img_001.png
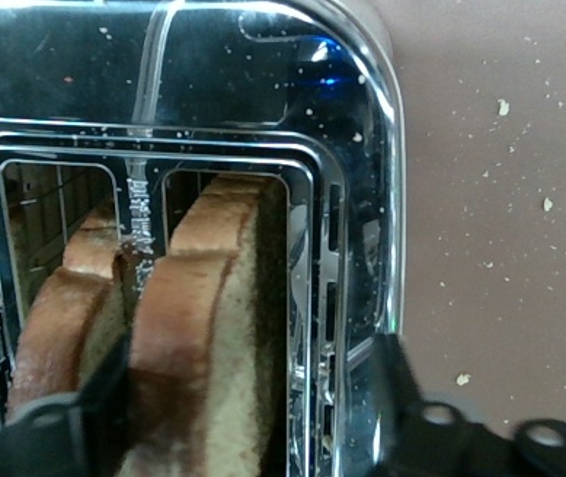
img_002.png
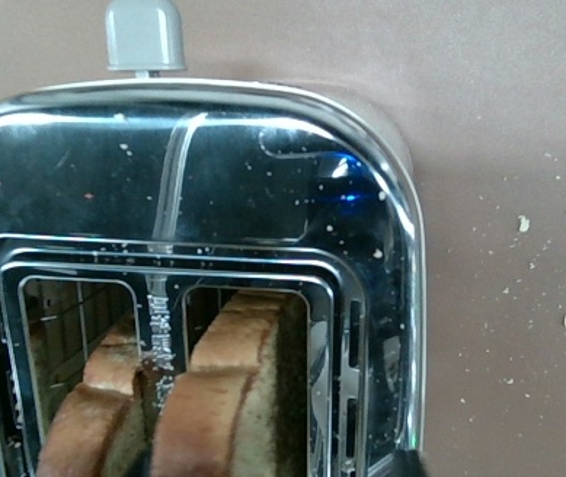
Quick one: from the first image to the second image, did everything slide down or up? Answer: down
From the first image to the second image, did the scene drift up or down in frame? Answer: down
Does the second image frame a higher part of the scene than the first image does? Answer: yes
